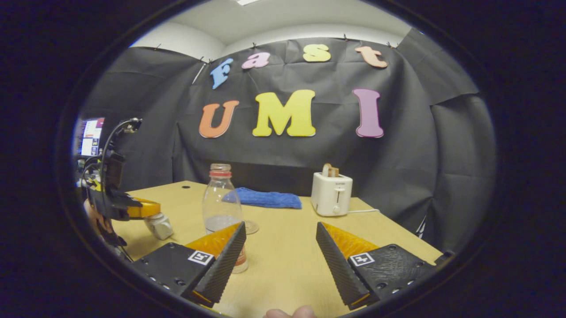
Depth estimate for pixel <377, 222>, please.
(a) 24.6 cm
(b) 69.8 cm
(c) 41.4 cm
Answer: c
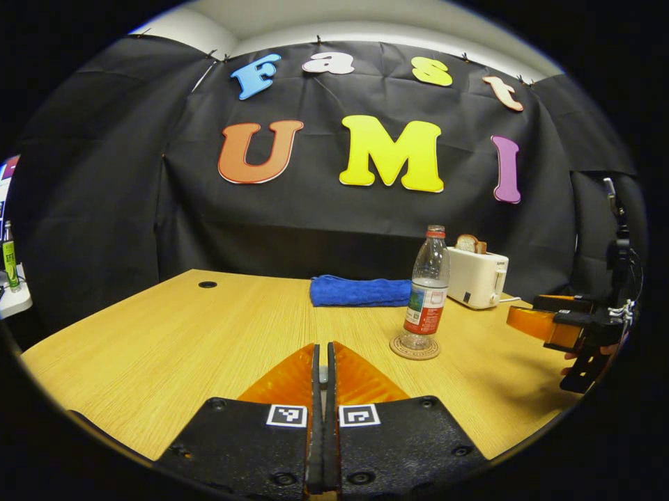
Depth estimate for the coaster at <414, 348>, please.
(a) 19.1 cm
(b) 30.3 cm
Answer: b
